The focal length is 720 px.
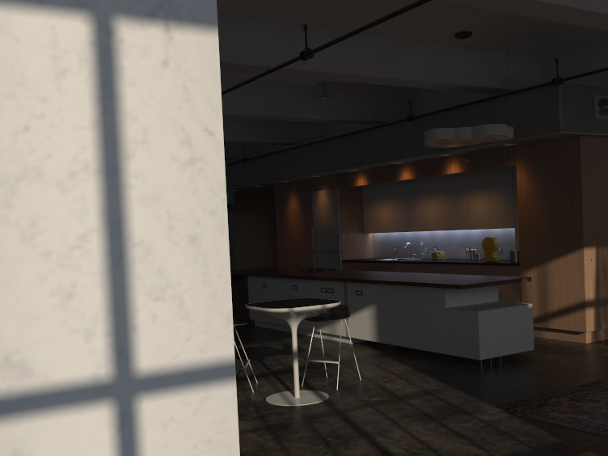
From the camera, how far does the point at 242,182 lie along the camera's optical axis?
16376 mm

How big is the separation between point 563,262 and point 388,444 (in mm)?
5110

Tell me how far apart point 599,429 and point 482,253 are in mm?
6502

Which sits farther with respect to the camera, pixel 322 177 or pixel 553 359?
pixel 322 177

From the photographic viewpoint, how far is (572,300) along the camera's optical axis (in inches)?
368

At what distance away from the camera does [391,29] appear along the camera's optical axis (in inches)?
335

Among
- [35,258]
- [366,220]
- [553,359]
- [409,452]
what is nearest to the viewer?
[35,258]

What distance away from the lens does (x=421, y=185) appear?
1268 cm

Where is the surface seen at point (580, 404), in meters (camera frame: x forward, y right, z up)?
(6.19, 2.43, -1.55)

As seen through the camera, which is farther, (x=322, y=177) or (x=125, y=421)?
(x=322, y=177)

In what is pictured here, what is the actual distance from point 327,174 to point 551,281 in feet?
17.7

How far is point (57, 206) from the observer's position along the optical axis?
1.13m

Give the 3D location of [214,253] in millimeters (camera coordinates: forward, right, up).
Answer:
(1267, -158, -45)

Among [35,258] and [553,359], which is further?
[553,359]

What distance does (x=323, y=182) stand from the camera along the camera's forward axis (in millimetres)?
14380

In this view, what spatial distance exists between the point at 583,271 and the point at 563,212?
2.71 ft

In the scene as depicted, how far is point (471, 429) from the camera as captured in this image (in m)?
5.63

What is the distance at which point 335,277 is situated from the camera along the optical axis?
401 inches

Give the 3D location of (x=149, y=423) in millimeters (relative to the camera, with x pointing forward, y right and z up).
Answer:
(1197, -260, -328)

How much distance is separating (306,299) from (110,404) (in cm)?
618

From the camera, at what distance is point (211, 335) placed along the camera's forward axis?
4.13 feet

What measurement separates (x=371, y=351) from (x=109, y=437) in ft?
27.9

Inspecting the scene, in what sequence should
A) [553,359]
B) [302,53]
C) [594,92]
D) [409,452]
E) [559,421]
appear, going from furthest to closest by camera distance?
1. [594,92]
2. [553,359]
3. [302,53]
4. [559,421]
5. [409,452]
